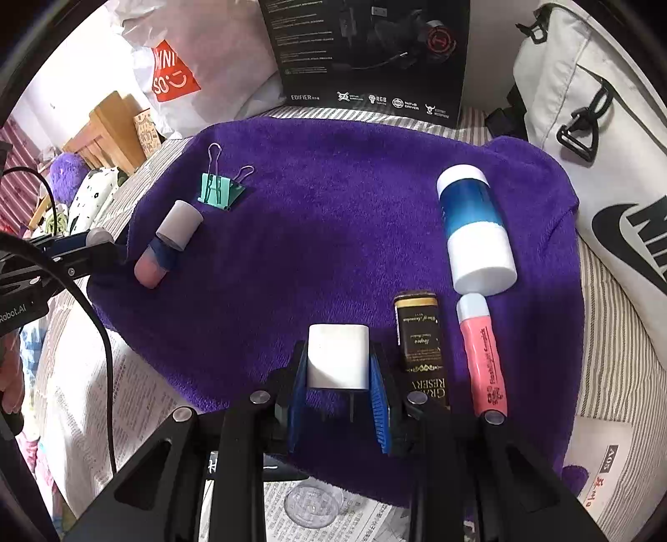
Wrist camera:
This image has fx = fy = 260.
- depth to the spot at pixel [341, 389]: 100 mm
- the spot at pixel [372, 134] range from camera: 168 mm
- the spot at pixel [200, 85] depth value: 191 mm
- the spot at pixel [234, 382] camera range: 129 mm
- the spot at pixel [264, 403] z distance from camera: 71 mm
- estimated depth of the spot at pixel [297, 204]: 180 mm
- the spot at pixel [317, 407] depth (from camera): 118 mm
